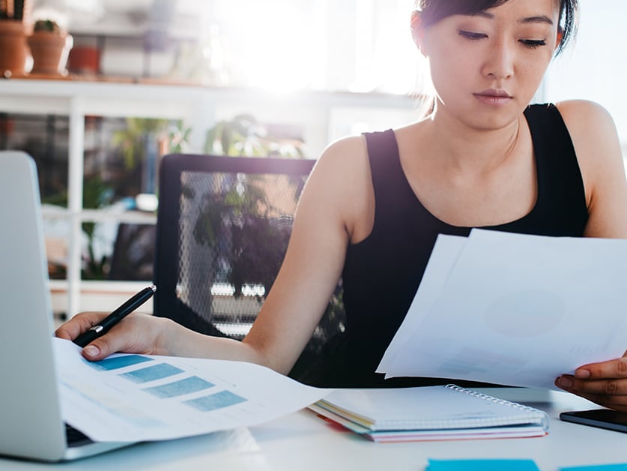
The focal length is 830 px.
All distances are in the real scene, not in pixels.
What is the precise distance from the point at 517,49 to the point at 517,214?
0.86 feet

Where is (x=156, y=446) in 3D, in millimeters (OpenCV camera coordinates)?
(-115, 155, 617)

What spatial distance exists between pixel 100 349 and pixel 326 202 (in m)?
0.50

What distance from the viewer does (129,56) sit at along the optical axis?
993 cm

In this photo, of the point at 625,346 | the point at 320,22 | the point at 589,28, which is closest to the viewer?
the point at 625,346

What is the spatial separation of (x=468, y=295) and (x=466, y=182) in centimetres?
53

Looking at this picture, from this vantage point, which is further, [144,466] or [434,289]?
[434,289]

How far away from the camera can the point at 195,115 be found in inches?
110

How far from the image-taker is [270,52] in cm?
826

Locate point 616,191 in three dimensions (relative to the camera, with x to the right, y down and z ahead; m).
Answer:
(0.44, -0.06, 1.20)

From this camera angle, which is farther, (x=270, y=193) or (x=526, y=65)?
(x=270, y=193)

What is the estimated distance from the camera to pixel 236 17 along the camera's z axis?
8513mm

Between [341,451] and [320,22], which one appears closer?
[341,451]

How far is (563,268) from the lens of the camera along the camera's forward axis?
70cm

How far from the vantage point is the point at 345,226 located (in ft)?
3.96

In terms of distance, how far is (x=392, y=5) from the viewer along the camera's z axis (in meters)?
4.83

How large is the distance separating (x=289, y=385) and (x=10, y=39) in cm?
261

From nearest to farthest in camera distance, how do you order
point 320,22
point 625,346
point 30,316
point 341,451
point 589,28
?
point 30,316 → point 341,451 → point 625,346 → point 589,28 → point 320,22

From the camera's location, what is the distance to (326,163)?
47.9 inches

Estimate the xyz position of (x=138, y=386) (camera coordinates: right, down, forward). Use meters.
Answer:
(-0.14, 0.12, 0.67)

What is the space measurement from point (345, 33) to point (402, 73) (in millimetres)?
2669

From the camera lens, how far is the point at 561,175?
1188mm

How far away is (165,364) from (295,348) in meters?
0.35
